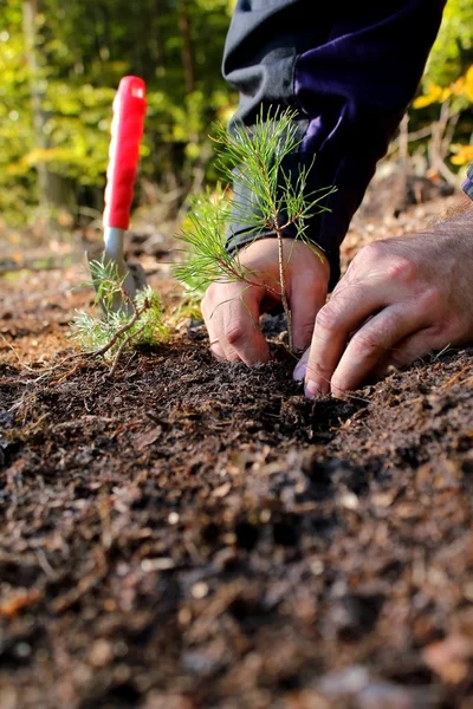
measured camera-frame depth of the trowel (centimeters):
87.5
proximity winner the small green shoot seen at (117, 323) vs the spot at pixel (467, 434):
spot at pixel (467, 434)
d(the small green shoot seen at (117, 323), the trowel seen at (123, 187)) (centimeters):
16.1
